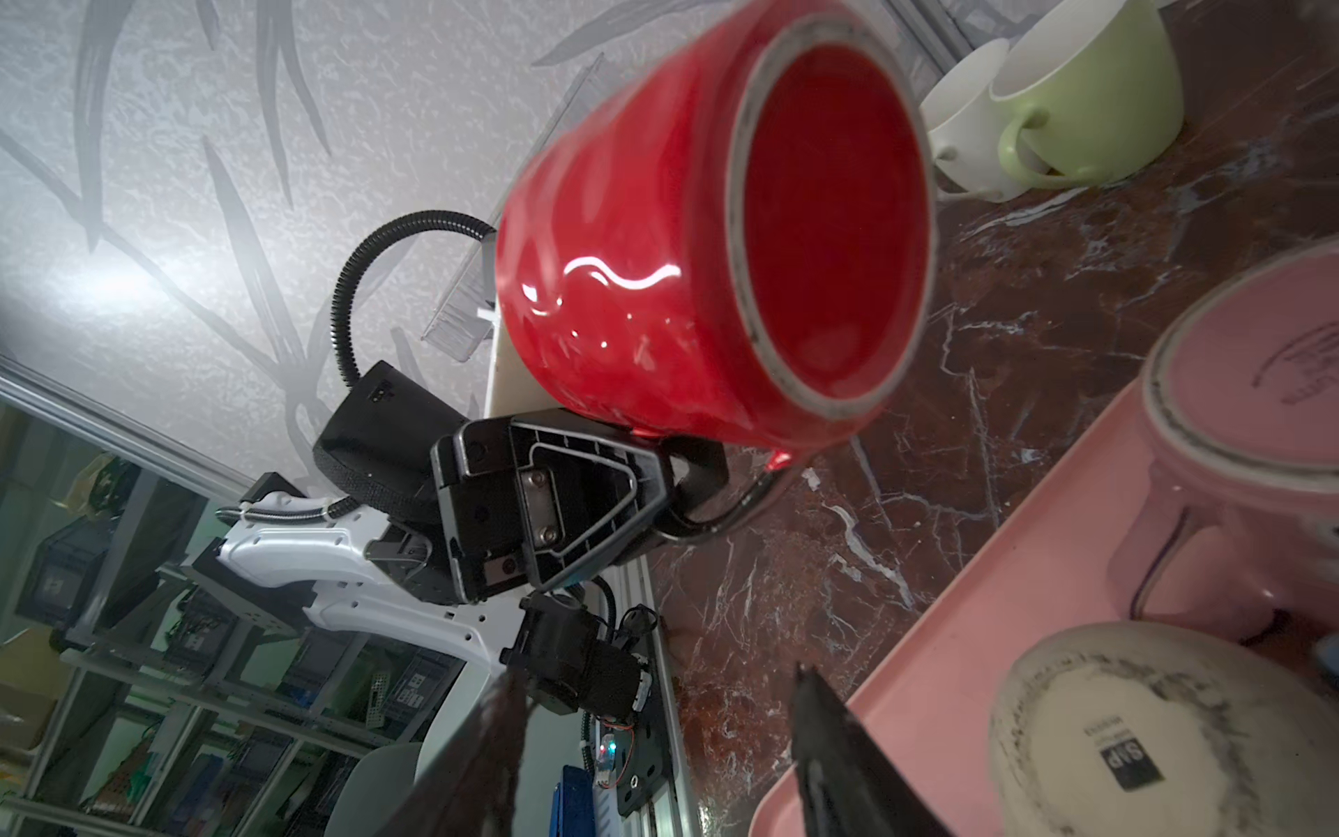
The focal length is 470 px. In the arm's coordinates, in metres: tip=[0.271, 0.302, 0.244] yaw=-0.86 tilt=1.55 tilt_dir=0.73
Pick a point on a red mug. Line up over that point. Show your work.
Red mug: at (718, 231)
Spot straight below the gripper: below the picture
Error right in the picture ≈ 0.069 m
Error up in the picture ≈ 0.016 m
Picture right, in the arm's axes = (cos(yaw), sin(yaw)) = (cos(-0.86), sin(-0.86)) = (0.652, -0.758)
Picture up, in the arm's axes = (-sin(yaw), cos(yaw)) = (0.758, 0.652)
Move = error right · picture right + error up · picture up = 0.069 · (0.652, -0.758) + 0.016 · (0.758, 0.652) = (0.057, -0.042) m
Target = tip + move = (0.271, 0.302) + (0.057, -0.042) = (0.328, 0.260) m
Length of the move = √(0.057² + (-0.042)²) = 0.071 m
Lined up already (within 0.02 m)? 0.071 ≥ 0.02, so no
